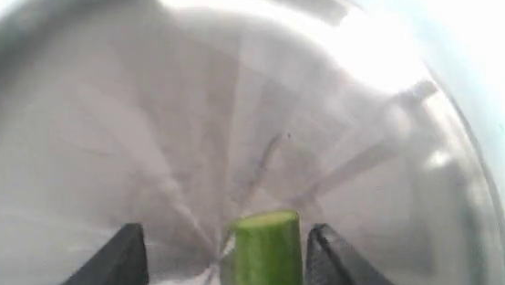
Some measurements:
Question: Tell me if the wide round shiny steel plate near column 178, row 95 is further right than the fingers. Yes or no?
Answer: No.

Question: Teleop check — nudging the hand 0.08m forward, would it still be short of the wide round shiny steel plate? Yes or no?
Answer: Yes.

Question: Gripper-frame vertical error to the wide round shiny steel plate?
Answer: 0.017m up.

